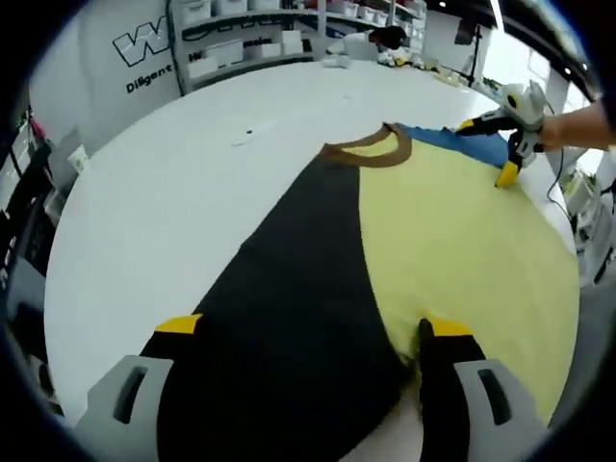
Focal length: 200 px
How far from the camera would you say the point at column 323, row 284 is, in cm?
12.9
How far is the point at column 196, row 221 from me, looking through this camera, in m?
0.165
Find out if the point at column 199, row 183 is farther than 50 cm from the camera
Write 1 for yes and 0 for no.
0
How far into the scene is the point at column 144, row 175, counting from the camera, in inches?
8.7
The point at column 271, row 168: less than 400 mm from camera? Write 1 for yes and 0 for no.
1
